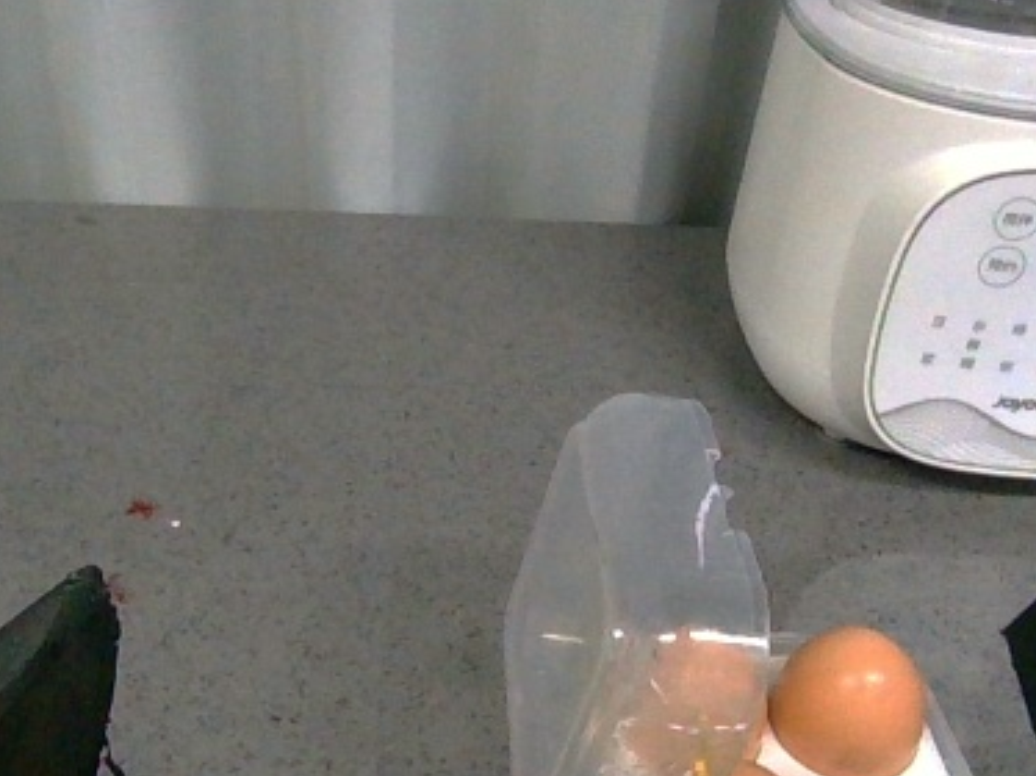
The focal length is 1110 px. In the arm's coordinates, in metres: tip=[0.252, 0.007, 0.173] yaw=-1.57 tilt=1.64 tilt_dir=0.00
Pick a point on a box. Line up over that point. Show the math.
Box: at (638, 561)
Spot straight below the gripper: below the picture
Offset right in the picture ≈ 0.026 m
Offset up in the picture ≈ 0.092 m
Picture right, in the arm's axes = (cos(yaw), sin(yaw)) = (cos(-1.57), sin(-1.57)) = (0.001, -1.000)
Picture up, in the arm's axes = (-sin(yaw), cos(yaw)) = (1.000, 0.001)
Move = offset right · picture right + offset up · picture up = 0.026 · (0.001, -1.000) + 0.092 · (1.000, 0.001) = (0.092, -0.026) m
Target = tip + move = (0.252, 0.007) + (0.092, -0.026) = (0.344, -0.019) m
Length of the move = √(0.092² + (-0.026)²) = 0.096 m
Lined up to begin with (within 0.02 m)? 0.096 ≥ 0.02, so no
